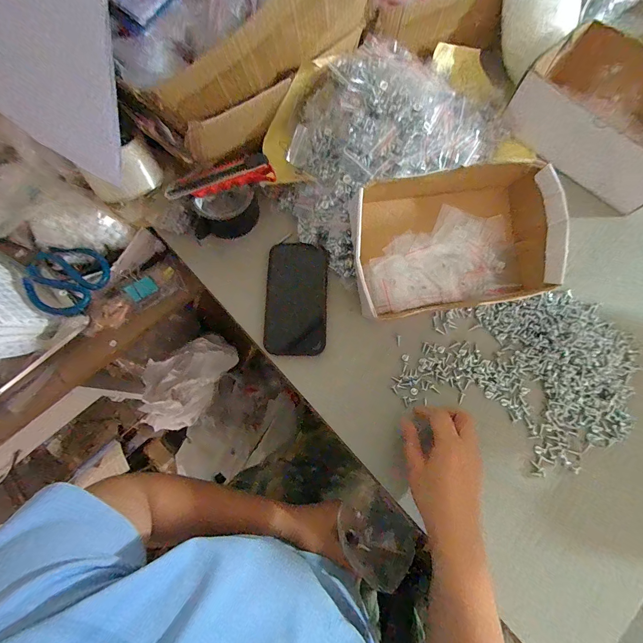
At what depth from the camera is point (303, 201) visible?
47.1 centimetres

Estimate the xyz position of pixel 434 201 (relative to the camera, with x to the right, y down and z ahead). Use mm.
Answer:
(156, -165, 432)

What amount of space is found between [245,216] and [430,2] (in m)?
0.409

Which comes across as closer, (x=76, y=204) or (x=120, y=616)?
(x=120, y=616)

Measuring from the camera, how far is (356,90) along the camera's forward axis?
0.410 meters

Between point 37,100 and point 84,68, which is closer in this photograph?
point 37,100

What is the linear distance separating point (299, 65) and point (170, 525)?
0.581m

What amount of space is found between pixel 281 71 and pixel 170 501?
0.554 m

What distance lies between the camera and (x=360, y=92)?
40.9cm

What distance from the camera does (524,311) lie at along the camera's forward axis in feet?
1.381

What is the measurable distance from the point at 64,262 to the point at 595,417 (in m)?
0.757

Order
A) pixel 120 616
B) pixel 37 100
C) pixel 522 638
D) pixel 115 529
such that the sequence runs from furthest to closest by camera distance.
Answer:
pixel 37 100 → pixel 522 638 → pixel 115 529 → pixel 120 616

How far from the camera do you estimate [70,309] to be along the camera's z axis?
0.452 m

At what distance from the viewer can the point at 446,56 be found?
0.522 meters

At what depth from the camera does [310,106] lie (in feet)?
1.467

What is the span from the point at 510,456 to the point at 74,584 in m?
0.424

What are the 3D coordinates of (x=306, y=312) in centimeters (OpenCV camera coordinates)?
(-2.0, -1.2, 42.7)

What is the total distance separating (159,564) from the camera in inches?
8.44

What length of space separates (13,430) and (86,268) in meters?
0.274

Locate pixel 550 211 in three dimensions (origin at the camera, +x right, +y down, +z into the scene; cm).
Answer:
(28.4, -13.5, 38.7)

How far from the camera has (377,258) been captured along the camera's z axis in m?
0.422

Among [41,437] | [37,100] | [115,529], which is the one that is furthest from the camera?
[41,437]
